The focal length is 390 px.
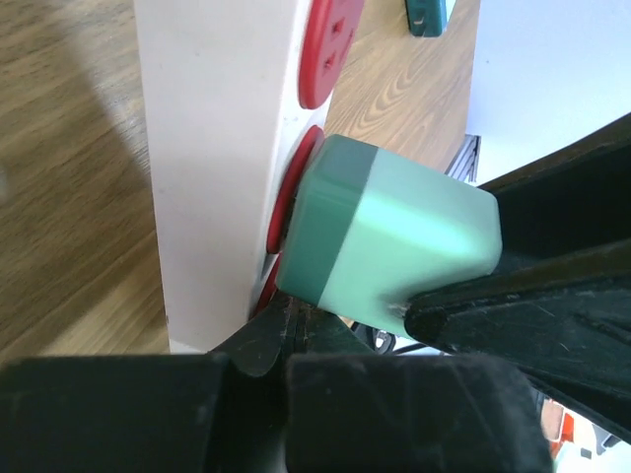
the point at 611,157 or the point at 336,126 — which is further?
the point at 336,126

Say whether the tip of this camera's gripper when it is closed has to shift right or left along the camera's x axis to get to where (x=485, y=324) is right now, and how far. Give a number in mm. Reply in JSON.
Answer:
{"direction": "right", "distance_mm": 41}

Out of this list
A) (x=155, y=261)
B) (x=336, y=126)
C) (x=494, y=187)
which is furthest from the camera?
(x=336, y=126)

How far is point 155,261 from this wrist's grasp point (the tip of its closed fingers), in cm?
6.2

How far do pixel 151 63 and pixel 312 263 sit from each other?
0.175 feet

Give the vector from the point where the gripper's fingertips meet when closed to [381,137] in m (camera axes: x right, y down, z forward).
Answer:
(0.059, -0.104, 0.175)

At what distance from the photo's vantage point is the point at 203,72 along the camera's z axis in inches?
2.72

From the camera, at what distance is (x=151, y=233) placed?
0.152 metres

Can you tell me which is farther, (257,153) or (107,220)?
(107,220)

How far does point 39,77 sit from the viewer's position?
0.352 feet

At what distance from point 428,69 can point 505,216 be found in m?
0.335

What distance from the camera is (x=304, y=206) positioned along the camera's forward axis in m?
0.084

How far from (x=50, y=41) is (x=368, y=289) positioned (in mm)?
111

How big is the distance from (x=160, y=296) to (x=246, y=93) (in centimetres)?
12.1

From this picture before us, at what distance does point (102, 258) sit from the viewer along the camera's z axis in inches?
5.40

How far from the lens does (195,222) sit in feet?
0.309

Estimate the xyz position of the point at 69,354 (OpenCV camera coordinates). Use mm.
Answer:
(-91, 41, 139)

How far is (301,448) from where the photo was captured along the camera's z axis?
0.030 meters

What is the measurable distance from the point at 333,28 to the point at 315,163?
27 millimetres

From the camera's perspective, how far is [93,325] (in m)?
0.141

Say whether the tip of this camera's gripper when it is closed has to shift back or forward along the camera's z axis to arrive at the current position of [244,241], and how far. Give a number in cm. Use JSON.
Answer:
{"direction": "back", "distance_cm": 5.6}

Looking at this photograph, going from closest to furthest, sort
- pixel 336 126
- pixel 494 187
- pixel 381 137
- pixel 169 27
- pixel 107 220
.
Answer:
pixel 169 27 → pixel 494 187 → pixel 107 220 → pixel 336 126 → pixel 381 137

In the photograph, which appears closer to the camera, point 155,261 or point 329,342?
point 329,342

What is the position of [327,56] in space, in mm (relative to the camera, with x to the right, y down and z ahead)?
(2, -36, 74)

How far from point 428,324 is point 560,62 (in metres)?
0.581

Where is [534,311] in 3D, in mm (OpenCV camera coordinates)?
(42, 14, 75)

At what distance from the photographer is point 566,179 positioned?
89 millimetres
